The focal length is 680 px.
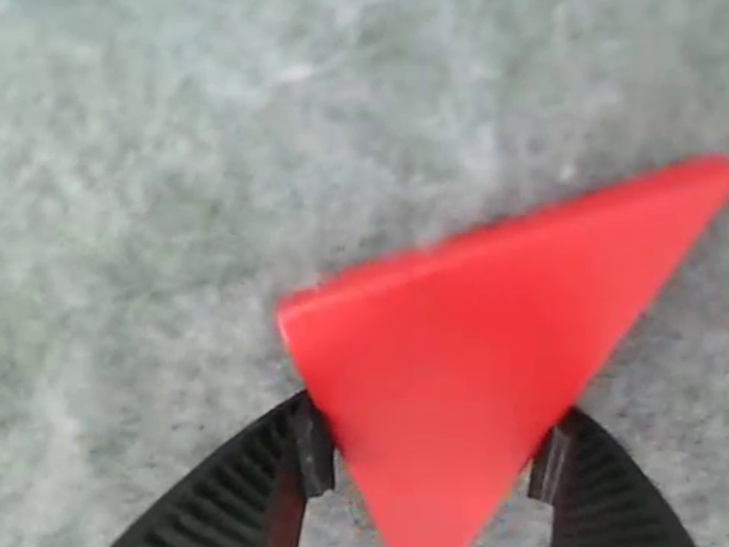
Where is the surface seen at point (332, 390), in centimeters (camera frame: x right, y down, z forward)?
(-0.6, 2.0, 11.9)

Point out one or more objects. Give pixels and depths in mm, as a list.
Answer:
- red triangle (496, 353): 114 mm

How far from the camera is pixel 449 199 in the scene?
107 mm

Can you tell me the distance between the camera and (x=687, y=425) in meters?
0.118

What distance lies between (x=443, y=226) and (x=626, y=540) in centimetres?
5.3

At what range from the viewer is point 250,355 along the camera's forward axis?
122 mm

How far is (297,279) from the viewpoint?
115 mm

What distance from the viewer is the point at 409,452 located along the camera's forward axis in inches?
4.88

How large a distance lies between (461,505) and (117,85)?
0.093 m

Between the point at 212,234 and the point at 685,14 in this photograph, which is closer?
the point at 685,14

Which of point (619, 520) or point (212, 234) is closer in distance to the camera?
point (619, 520)

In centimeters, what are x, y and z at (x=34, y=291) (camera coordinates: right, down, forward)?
(-5.7, 0.3, 12.1)

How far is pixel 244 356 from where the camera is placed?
12.2cm

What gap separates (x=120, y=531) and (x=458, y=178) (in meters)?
0.101

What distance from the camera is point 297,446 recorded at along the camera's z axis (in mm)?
111

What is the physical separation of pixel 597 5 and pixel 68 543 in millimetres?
141

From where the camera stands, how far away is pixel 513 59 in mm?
98
